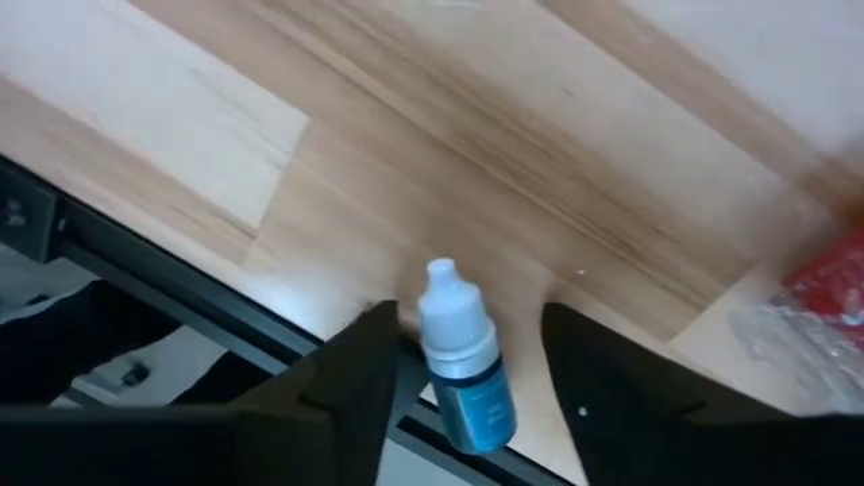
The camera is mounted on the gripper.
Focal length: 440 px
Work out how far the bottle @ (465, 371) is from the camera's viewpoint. 0.092 m
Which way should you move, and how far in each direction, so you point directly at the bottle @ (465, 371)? left by 0.004 m, down by 0.002 m
